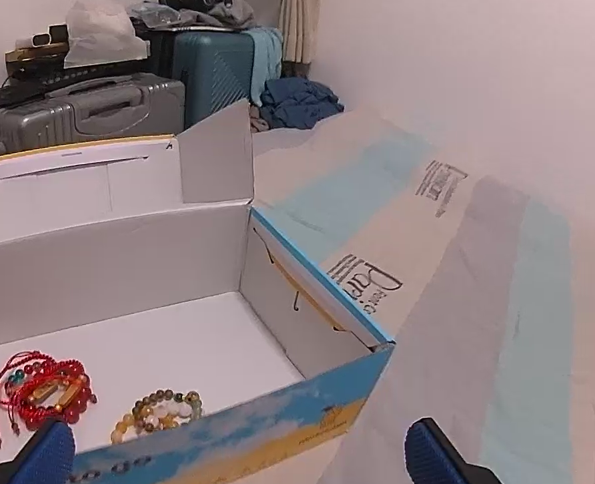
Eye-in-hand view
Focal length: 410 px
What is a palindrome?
A palindrome is a word or phrase that reads the same forwards and backwards.
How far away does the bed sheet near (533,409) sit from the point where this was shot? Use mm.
440
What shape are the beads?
Mostly round
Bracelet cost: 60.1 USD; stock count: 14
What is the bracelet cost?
60.1 USD
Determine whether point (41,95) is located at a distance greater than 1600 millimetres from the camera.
no
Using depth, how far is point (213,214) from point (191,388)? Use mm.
179
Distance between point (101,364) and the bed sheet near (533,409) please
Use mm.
521
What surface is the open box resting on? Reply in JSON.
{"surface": "bed with a printed sheet"}
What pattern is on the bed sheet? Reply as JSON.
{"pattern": "wide stripes with printed lettering"}
